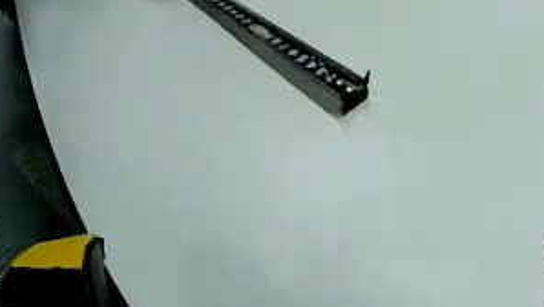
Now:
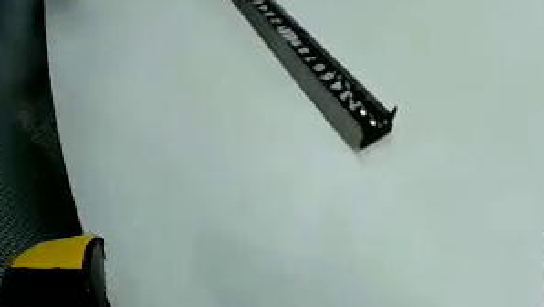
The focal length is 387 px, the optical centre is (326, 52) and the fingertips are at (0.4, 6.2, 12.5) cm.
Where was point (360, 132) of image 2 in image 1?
[339, 99]
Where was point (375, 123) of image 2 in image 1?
[352, 89]
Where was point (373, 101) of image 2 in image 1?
[347, 72]
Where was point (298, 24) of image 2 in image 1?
[268, 21]
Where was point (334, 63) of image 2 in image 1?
[307, 47]
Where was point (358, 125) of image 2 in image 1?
[336, 93]
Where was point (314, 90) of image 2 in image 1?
[290, 72]
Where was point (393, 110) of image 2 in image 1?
[366, 75]
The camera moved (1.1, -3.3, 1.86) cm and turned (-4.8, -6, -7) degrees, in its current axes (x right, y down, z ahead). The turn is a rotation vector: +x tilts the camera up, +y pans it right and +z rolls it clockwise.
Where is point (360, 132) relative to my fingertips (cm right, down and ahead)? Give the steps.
In image 1: (339, 99)
Lens distortion: small
Without the rotation = (339, 99) rotated by (4.8, 6, 7) degrees = (376, 70)
Shift in y = 70 - 132 = -62 px
Pixels from centre = 70 - 52 = 18 px
Depth = (focal length * move down - pixels from centre * move ahead) / shift = (387 * (-3.3) - 18 * 1.86) / (-62) = (-1277.1 - 33.48) / (-62) = -1310.58 / (-62) = 21.1 cm
Right of the camera = (x - centre x) * depth / focal length = (360 - 326) * 21.1 / 387 = 1.9 cm
Down from the camera = (y - centre y) * depth / focal length = (132 - 52) * 21.1 / 387 = 4.4 cm
From the fingertips = (right, down, depth) - fingertips = (1.9, 4.4, 21.1) - (0.4, 6.2, 12.5) = (1.5, -1.8, 8.6) cm
Between the fingers? no
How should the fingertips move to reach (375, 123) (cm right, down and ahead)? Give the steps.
In image 1: (352, 89)
Lens distortion: small
Without the rotation = (352, 89) rotated by (4.8, 6, 7) degrees = (390, 62)
Shift in y = 62 - 123 = -61 px
Pixels from centre = 62 - 52 = 10 px
Depth = (focal length * move down - pixels from centre * move ahead) / shift = (387 * (-3.3) - 10 * 1.86) / (-61) = (-1277.1 - 18.6) / (-61) = -1295.7 / (-61) = 21.2 cm
Right of the camera = (x - centre x) * depth / focal length = (375 - 326) * 21.2 / 387 = 2.7 cm
Down from the camera = (y - centre y) * depth / focal length = (123 - 52) * 21.2 / 387 = 3.9 cm
From the fingertips = (right, down, depth) - fingertips = (2.7, 3.9, 21.2) - (0.4, 6.2, 12.5) = (2.3, -2.3, 8.7) cm
Between the fingers? no
